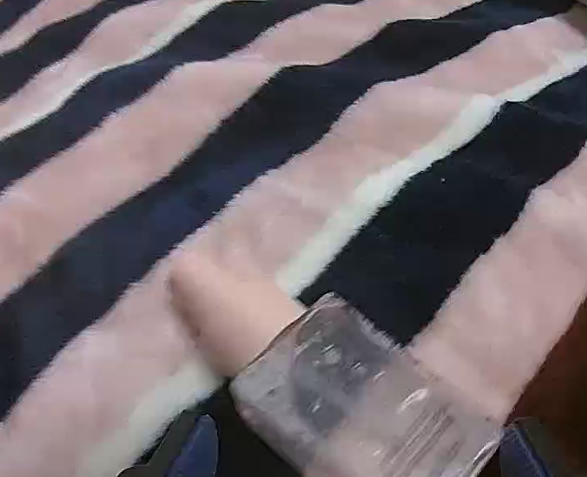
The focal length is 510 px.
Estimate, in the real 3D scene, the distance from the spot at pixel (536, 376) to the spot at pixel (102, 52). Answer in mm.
217 mm

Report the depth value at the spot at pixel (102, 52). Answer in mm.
213 mm

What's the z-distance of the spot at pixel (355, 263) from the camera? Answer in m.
0.14 m

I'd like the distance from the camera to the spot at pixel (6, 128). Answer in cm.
19 cm

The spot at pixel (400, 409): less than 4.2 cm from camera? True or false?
false

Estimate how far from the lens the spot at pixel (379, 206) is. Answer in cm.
15 cm

